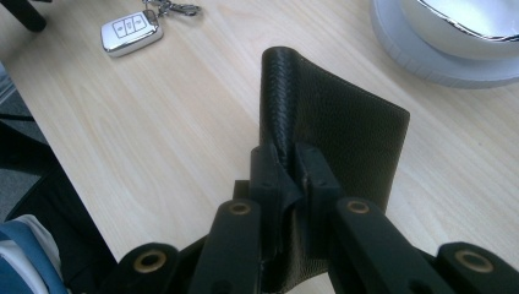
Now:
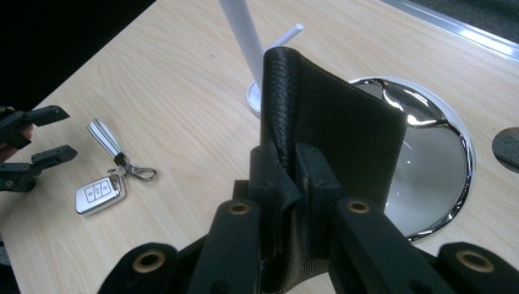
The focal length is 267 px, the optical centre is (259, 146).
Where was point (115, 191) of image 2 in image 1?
[151, 26]
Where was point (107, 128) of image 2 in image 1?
out of view
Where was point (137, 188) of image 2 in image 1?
[176, 27]
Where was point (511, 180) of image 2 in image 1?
out of view
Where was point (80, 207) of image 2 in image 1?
[108, 44]
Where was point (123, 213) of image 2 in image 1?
[160, 55]
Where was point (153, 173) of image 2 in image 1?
[196, 9]
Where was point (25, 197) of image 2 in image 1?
[34, 38]
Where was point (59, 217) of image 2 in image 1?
[80, 60]
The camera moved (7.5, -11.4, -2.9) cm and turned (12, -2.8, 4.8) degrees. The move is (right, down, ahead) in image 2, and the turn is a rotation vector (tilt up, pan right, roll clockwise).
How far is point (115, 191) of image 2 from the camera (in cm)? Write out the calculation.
Same point in image 1: (151, 26)
Lens distortion: small
Without the rotation = (151, 26) rotated by (-12, 2.8, -4.8) degrees = (166, 98)
Parallax in y = 98 − 191 = -93 px
Pixels from centre = 98 − 146 = -48 px
Depth = (focal length × move down − pixels from centre × move ahead) ÷ parallax = (267 × (-11.4) − (-48) × (-2.9)) ÷ (-93) = (-3043.8 − 139.2) ÷ (-93) = -3183 ÷ (-93) = 34.2 cm
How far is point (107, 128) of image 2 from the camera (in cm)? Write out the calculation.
Same point in image 1: out of view, so can't triangulate
Depth by eye ≈ 39.3 cm
